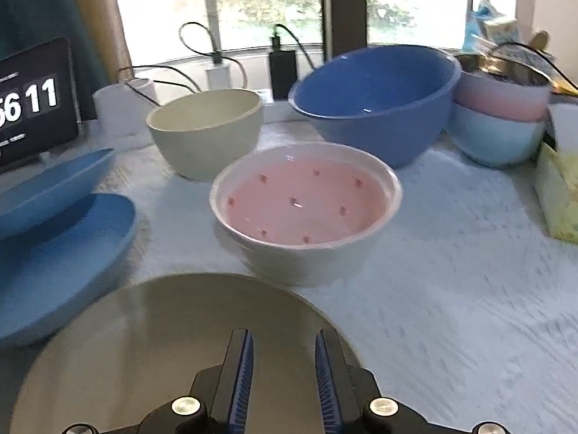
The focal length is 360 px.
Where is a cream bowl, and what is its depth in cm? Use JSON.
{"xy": [204, 138], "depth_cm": 29.8}
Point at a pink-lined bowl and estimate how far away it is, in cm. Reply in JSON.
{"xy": [306, 214], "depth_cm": 27.8}
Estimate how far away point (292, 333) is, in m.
0.19
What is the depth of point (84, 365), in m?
0.19
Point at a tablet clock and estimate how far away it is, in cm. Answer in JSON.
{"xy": [13, 112], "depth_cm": 39.6}
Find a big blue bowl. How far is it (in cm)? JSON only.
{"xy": [375, 97], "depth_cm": 36.7}
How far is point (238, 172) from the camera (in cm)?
25.3
